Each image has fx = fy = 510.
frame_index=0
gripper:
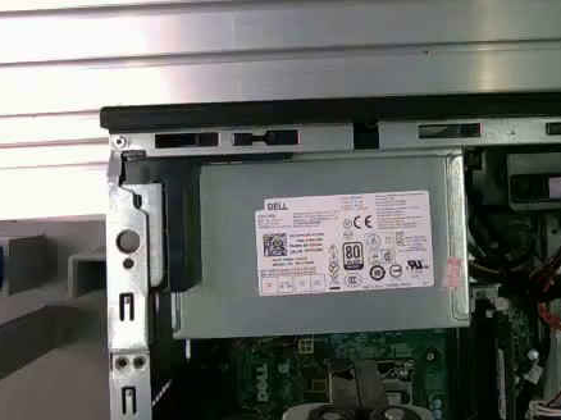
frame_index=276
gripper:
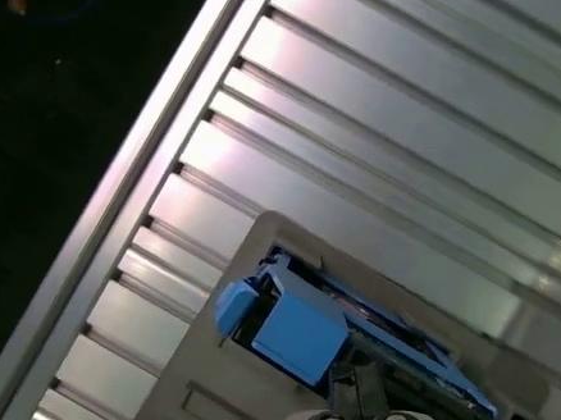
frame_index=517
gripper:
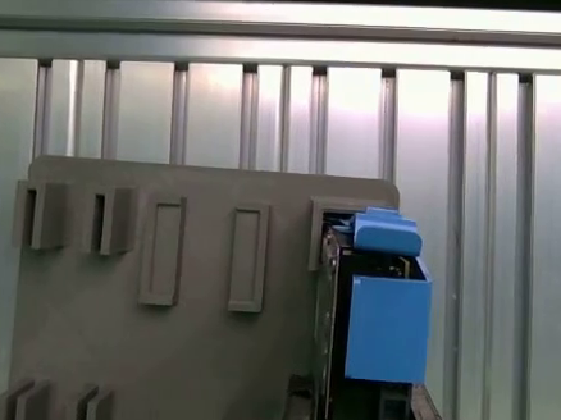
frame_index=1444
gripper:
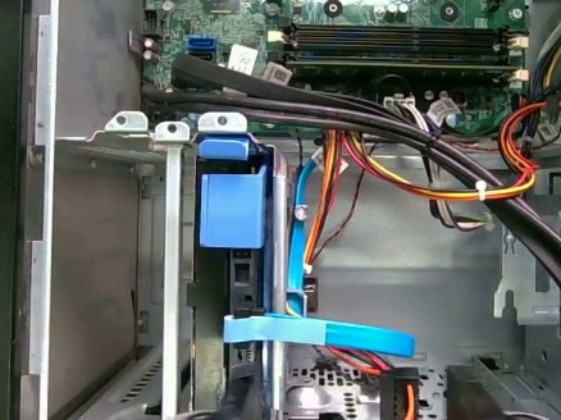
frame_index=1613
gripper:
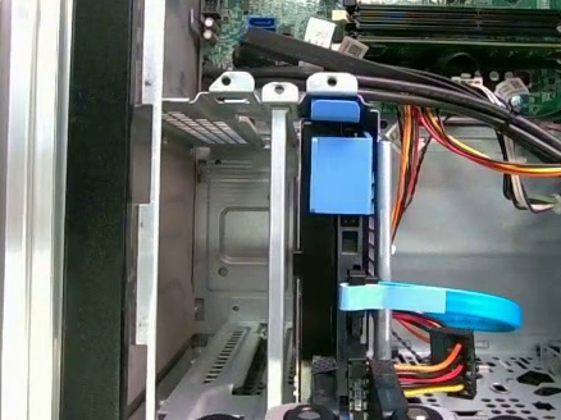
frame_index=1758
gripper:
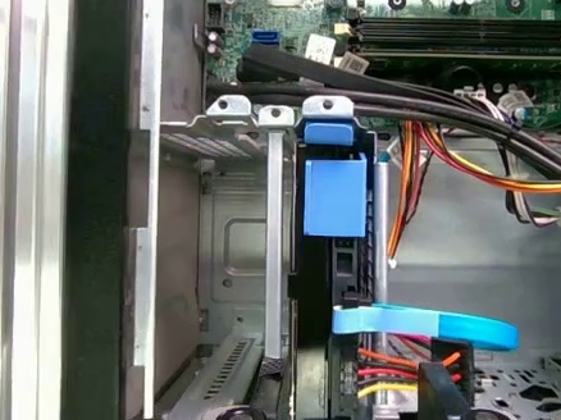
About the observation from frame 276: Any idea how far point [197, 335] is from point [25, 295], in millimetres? Estimated: 979 mm.
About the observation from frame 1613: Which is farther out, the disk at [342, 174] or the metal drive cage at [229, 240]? The more distant is the metal drive cage.
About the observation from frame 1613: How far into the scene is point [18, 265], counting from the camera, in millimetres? About 345 mm.
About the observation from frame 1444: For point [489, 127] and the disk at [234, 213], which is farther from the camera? That's point [489, 127].
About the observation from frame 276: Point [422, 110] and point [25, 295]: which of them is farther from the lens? Point [25, 295] is further away.
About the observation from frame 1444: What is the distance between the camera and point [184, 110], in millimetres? I'd estimate 269 mm.
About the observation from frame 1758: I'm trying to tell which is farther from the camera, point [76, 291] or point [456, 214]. Point [456, 214] is further away.
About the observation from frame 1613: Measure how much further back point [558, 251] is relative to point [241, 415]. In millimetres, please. 128 mm behind.
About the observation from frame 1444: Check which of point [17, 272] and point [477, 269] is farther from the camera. point [477, 269]
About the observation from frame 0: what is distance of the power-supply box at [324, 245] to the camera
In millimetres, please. About 223 mm.
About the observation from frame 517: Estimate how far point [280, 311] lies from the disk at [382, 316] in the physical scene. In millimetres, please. About 163 mm, straight-line.
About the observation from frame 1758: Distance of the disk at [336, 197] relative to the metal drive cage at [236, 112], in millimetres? Looks like 45 mm.
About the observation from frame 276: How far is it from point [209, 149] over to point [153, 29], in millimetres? The distance is about 916 mm.
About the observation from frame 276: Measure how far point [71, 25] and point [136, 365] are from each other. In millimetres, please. Somewhere around 1045 mm.
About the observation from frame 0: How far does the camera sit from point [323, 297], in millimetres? The camera is 223 mm from point [323, 297].
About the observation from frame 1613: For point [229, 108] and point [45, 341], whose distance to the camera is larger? point [45, 341]
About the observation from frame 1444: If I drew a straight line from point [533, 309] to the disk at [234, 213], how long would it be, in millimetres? Roughly 189 mm.
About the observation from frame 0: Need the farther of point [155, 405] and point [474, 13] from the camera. The more distant is point [474, 13].
